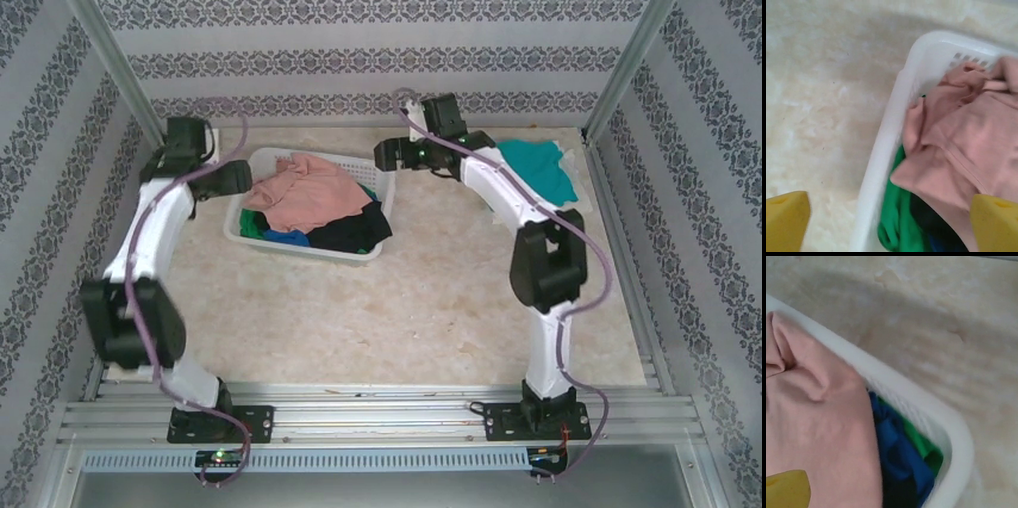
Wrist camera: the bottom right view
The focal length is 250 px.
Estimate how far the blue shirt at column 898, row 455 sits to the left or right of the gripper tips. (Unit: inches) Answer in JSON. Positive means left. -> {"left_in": 0.7}
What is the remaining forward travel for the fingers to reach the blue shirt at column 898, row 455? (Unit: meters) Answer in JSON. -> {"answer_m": 0.109}
